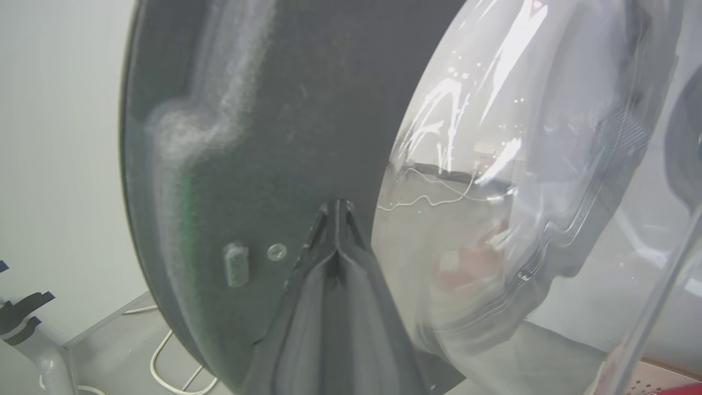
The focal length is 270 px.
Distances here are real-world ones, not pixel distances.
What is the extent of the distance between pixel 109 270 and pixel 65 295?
87 millimetres

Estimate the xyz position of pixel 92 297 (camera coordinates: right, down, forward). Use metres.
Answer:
(-0.573, 0.237, 0.577)

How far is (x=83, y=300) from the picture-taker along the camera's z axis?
22.19 inches

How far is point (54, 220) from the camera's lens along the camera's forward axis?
478 millimetres

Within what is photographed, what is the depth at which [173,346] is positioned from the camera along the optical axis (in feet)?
2.14

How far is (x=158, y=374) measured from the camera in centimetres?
58.7

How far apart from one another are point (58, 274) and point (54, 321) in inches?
4.40

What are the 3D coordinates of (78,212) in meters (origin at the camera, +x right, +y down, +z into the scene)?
(-0.524, 0.041, 0.502)

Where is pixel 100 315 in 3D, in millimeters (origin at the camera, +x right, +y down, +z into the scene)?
(-584, 293, 606)

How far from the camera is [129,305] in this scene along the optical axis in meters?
0.67

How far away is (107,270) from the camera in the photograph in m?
0.58

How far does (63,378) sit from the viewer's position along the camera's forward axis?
1.657 ft

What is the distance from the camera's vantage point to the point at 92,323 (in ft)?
1.96

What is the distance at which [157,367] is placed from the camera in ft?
1.97

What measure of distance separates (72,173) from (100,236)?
143mm
